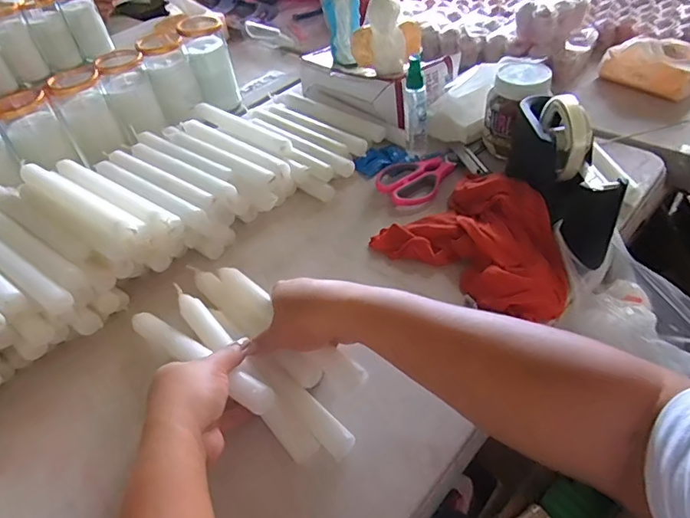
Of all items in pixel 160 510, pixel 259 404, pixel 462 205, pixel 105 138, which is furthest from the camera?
pixel 105 138

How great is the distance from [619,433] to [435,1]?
0.975 m

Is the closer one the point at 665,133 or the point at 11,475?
the point at 11,475

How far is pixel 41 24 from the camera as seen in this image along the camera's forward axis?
1.042m

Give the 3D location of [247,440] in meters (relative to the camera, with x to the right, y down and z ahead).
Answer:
(-0.077, 0.144, 0.387)

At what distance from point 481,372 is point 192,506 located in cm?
19.6

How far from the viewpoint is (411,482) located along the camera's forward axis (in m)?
0.377

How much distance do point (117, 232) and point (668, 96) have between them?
77.1 cm

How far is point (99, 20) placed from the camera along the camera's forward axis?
1098mm

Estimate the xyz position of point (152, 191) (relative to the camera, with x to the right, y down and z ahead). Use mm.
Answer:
(-215, -75, 547)

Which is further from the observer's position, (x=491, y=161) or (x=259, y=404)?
(x=491, y=161)

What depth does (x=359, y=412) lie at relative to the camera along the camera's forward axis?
40.2 centimetres

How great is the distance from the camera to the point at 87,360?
49.5 centimetres

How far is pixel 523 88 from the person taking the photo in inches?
23.44

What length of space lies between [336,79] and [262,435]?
57.9 centimetres

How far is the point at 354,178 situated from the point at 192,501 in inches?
17.94

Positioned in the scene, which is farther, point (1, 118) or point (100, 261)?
point (1, 118)

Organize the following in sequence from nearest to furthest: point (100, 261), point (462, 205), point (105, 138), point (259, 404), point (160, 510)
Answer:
point (160, 510), point (259, 404), point (100, 261), point (462, 205), point (105, 138)

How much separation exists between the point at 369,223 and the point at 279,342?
22.7cm

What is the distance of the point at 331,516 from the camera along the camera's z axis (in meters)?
0.365

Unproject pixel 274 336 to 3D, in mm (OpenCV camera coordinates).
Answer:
(-59, 65, 409)

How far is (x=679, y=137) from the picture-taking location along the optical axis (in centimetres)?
65.5

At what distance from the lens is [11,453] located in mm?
435
